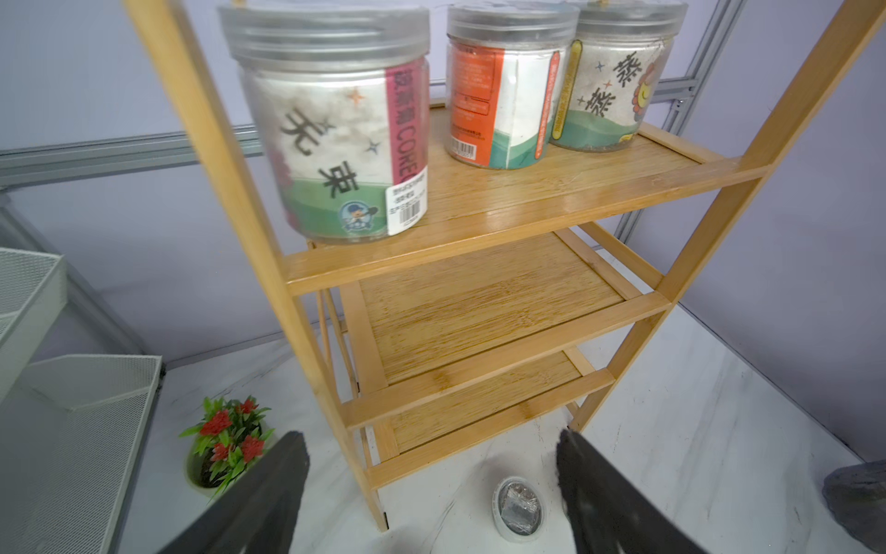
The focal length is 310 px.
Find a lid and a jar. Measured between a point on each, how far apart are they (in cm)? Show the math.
Lid: at (281, 37), depth: about 10.3 cm
Jar: at (333, 66), depth: about 10.8 cm
Difference in the image plane: about 1.7 cm
Depth difference = 10.8 - 10.3 = 0.5 cm
Straight-line distance = sqrt(difference in the image plane^2 + depth difference^2) = sqrt(1.7^2 + 0.5^2) = 1.8 cm
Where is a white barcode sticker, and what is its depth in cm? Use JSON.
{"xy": [407, 195], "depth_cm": 15.2}
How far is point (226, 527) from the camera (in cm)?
5.9
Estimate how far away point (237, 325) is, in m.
0.657
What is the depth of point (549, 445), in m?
0.527
